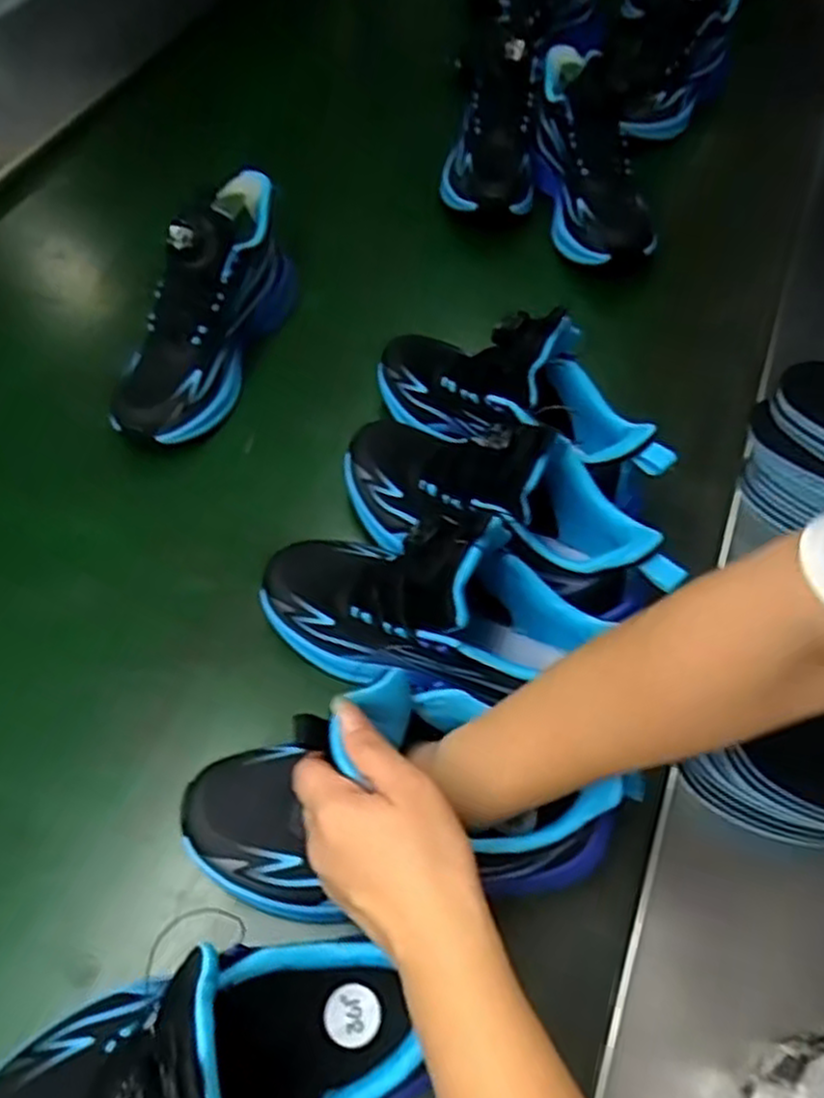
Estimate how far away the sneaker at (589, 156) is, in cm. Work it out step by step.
Edge pixels: (556, 44), (610, 263)
Actual size parallel to the image plane ≈ 22.1 cm
Size in the image = √((610 − 556)² + (263 − 44)²) = 226 px
Focal length ≈ 750 px
Distance from the camera = focal length × actual size / size in the image = 750 × 22.1 / 226 = 73.3 cm
